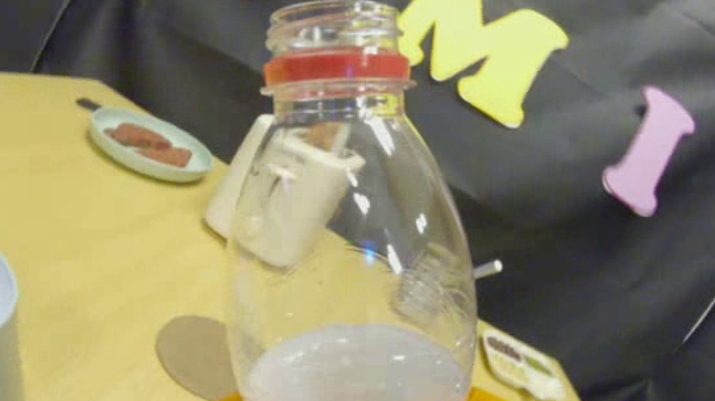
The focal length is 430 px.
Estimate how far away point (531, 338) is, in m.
0.835
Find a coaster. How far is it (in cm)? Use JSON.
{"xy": [195, 334], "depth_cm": 31.2}
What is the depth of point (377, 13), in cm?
8.8
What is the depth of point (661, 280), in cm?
78.7
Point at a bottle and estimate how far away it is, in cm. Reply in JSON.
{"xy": [348, 245], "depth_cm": 8.7}
